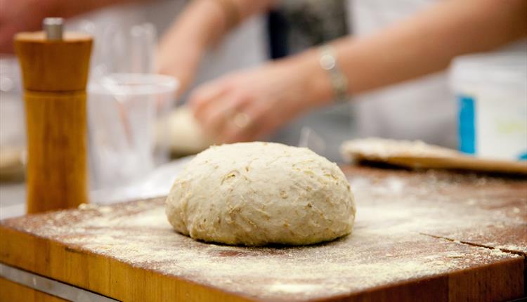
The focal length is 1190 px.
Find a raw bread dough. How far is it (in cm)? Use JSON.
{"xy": [261, 197], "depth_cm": 112.1}
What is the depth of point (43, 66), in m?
1.23
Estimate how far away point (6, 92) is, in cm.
158.5
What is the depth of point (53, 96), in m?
1.25
